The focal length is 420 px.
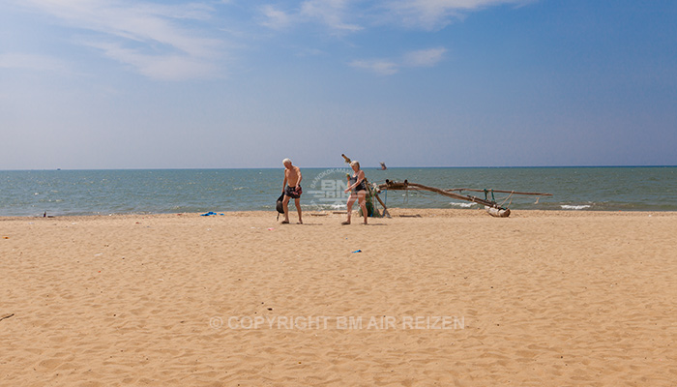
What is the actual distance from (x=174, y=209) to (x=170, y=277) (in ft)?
67.2

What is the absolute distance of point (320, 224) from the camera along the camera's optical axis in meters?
12.8

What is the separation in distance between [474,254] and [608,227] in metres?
6.19

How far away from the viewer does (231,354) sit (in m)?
3.85

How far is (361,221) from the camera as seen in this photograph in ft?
46.6

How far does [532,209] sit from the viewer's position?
24188 mm

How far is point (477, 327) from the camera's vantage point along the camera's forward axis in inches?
175

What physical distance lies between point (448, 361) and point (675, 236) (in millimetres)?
9416

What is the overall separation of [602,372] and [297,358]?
8.42 ft

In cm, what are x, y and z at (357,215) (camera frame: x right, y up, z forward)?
(74, -85, 1636)

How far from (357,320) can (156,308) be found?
97.6 inches

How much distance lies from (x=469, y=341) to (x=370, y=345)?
3.20 feet

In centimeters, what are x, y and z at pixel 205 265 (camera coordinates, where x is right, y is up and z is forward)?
(-232, -126, 729)

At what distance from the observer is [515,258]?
25.2ft

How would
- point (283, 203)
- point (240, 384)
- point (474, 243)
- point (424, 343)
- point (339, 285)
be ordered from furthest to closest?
point (283, 203) > point (474, 243) > point (339, 285) > point (424, 343) > point (240, 384)

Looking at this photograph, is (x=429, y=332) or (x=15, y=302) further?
(x=15, y=302)

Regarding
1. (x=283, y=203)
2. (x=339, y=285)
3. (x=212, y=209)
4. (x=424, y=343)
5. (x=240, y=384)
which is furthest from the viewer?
(x=212, y=209)

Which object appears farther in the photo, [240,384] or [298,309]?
[298,309]

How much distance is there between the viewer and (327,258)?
7.71 m

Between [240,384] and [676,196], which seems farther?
[676,196]

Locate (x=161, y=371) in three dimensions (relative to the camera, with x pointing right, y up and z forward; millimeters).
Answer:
(-1491, -1499, 3521)

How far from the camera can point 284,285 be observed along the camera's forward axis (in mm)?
6008

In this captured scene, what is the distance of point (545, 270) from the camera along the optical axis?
6.78 m
